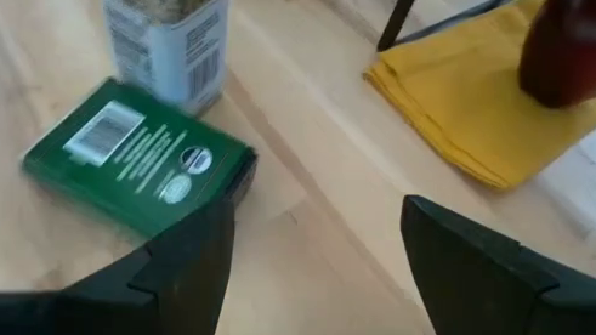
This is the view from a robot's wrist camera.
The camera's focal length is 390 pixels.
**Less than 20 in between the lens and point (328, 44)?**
Yes.

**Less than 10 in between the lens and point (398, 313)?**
Yes.

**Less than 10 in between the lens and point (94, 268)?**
Yes.

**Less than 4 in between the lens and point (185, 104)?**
No.

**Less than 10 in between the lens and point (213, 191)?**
Yes.

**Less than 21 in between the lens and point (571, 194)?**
Yes.

